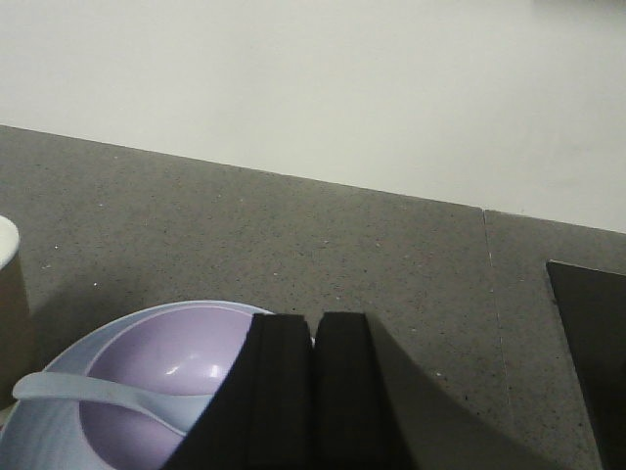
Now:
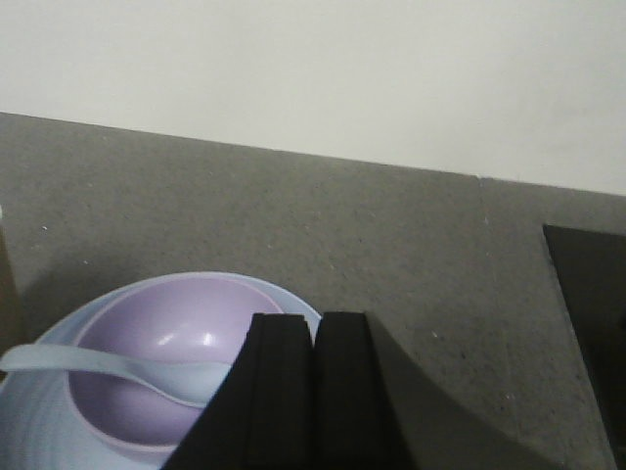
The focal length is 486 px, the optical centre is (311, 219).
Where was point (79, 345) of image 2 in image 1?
[89, 374]
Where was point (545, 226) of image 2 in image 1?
[548, 264]
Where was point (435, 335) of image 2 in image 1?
[439, 374]
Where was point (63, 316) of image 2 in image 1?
[71, 340]
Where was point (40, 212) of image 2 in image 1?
[51, 232]
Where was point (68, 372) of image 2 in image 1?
[78, 402]
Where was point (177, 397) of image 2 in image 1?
[183, 429]
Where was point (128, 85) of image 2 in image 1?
[142, 107]
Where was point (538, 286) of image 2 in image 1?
[541, 326]
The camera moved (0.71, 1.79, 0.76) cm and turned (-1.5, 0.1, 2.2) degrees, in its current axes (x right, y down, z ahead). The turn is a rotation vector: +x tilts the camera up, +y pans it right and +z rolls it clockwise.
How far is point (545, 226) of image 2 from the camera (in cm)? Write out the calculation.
Same point in image 1: (548, 264)
Lens distortion: small
Without the rotation = (548, 264) rotated by (1.5, -0.1, -2.2) degrees = (548, 242)
Parallax in y = 242 − 226 = 16 px
Pixels from centre = 242 − 219 = 23 px
Depth = (focal length × move down − pixels from centre × move ahead) / parallax = (486 × 1.79 − 23 × 0.76) / 16 = (869.94 − 17.48) / 16 = 852.46 / 16 = 53.3 cm
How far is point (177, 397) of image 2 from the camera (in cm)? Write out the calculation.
Same point in image 1: (183, 429)
Lens distortion: small
Without the rotation = (183, 429) rotated by (1.5, -0.1, -2.2) degrees = (191, 419)
Parallax in y = 419 − 397 = 22 px
Pixels from centre = 419 − 219 = 200 px
Depth = (focal length × move down − pixels from centre × move ahead) / parallax = (486 × 1.79 − 200 × 0.76) / 22 = (869.94 − 152) / 22 = 717.94 / 22 = 32.6 cm
